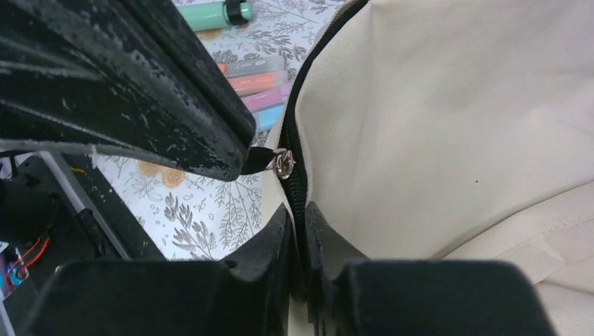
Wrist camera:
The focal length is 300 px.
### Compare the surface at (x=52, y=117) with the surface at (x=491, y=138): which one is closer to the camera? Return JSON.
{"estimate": "surface at (x=52, y=117)"}

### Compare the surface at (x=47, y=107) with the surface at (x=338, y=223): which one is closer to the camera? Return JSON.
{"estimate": "surface at (x=47, y=107)"}

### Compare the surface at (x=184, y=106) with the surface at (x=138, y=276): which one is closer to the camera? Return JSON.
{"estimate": "surface at (x=138, y=276)"}

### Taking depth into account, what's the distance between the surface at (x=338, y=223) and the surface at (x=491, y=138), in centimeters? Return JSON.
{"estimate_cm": 13.0}

